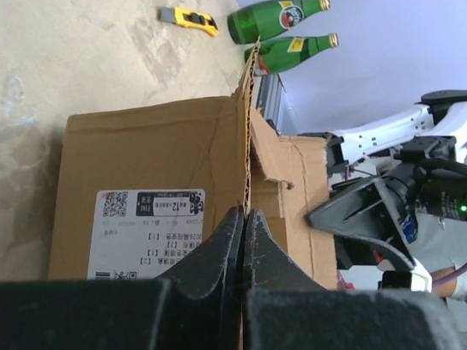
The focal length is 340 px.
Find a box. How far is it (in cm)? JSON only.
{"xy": [151, 177], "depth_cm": 20.1}
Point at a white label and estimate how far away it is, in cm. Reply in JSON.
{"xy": [145, 231], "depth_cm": 19.4}
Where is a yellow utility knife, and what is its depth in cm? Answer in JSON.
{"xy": [185, 18], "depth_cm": 46.3}
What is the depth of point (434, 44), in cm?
77.7
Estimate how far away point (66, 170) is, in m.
0.222
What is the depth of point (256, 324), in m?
0.031
